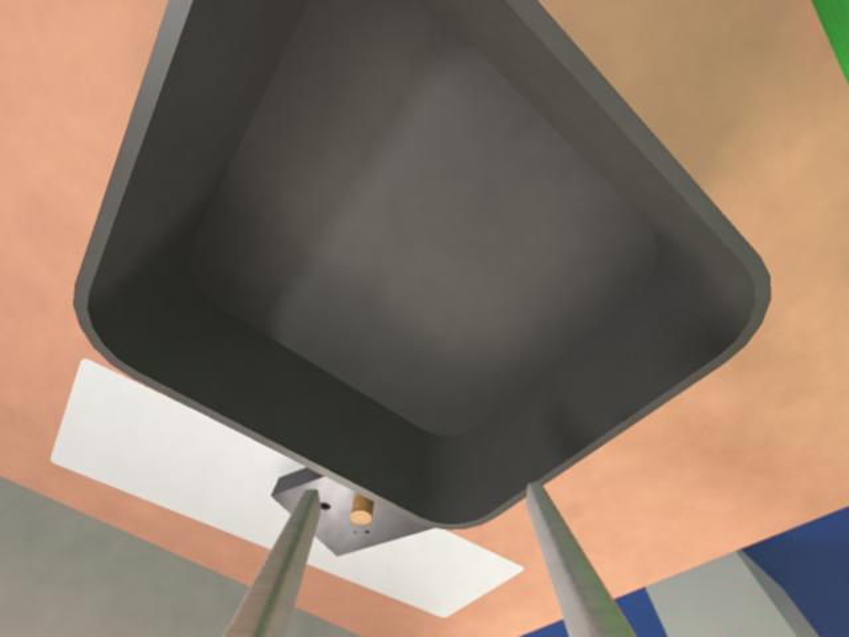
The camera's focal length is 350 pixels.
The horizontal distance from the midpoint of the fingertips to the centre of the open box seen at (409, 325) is 1.4 centimeters.
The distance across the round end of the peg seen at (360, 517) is 2.8 centimeters.
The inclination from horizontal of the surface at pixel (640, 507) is 0°.
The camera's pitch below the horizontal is 62°.
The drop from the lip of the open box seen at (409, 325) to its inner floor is 11.1 centimeters.
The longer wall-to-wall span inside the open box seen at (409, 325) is 35.7 centimeters.
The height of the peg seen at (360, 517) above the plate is 2.3 centimeters.
